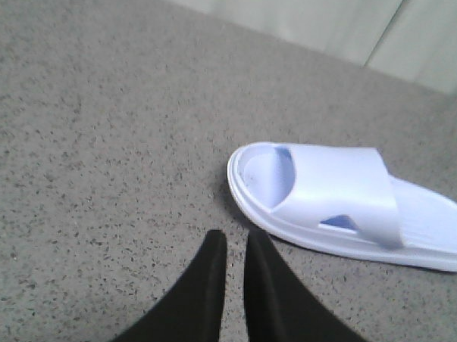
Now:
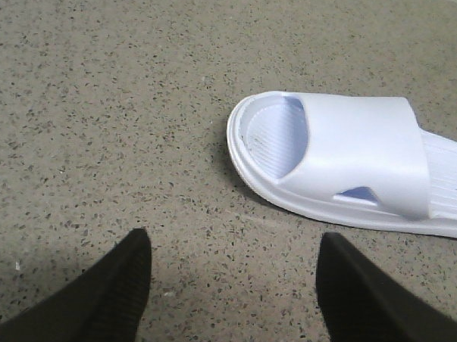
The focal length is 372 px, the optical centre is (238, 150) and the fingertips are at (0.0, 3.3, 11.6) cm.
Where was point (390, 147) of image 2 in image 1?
[363, 183]
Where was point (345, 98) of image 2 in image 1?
[325, 149]
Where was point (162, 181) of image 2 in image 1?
[172, 211]
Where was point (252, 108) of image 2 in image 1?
[248, 153]
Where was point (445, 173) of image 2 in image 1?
[416, 214]
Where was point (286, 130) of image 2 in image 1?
[276, 172]
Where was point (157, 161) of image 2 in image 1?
[167, 195]
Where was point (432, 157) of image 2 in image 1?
[403, 200]
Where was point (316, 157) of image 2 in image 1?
[302, 191]
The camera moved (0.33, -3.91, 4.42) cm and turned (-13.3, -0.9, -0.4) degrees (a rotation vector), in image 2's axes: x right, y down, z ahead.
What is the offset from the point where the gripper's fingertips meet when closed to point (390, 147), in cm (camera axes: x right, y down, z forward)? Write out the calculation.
In image 1: (363, 183)
Lens distortion: small
Corrected for the turn = (363, 183) rotated by (13.3, 0.9, 0.4) degrees = (370, 97)
Shift in y = 97 - 147 = -50 px
Pixels from centre = 97 - 150 = -53 px
Depth = (focal length × move down - pixels from centre × move ahead) / shift = (372 × (-3.91) - (-53) × 4.42) / (-50) = (-1454.52 - (-234.26)) / (-50) = -1220.26 / (-50) = 24.4 cm
Right of the camera = (x - centre x) × depth / focal length = (390 - 238) × 24.4 / 372 = 10.0 cm
Down from the camera = (y - centre y) × depth / focal length = (147 - 150) × 24.4 / 372 = -0.2 cm
Offset = (right, down, depth) - fingertips = (10.0, -0.2, 24.4) - (0.0, 3.3, 11.6) = (10.0, -3.5, 12.8) cm
If I closed now, would that point be between the fingertips? no
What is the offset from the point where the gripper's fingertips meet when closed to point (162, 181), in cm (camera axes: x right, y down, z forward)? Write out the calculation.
In image 1: (172, 211)
Lens distortion: small
Corrected for the turn = (172, 211) rotated by (13.3, 0.9, 0.4) degrees = (179, 124)
Shift in y = 124 - 181 = -57 px
Pixels from centre = 124 - 150 = -26 px
Depth = (focal length × move down - pixels from centre × move ahead) / shift = (372 × (-3.91) - (-26) × 4.42) / (-57) = (-1454.52 - (-114.92)) / (-57) = -1339.6 / (-57) = 23.5 cm
Right of the camera = (x - centre x) × depth / focal length = (162 - 238) × 23.5 / 372 = -4.8 cm
Down from the camera = (y - centre y) × depth / focal length = (181 - 150) × 23.5 / 372 = 2.0 cm
Offset = (right, down, depth) - fingertips = (-4.8, 2.0, 23.5) - (0.0, 3.3, 11.6) = (-4.8, -1.3, 11.9) cm
If I closed now, would that point be between the fingertips? no
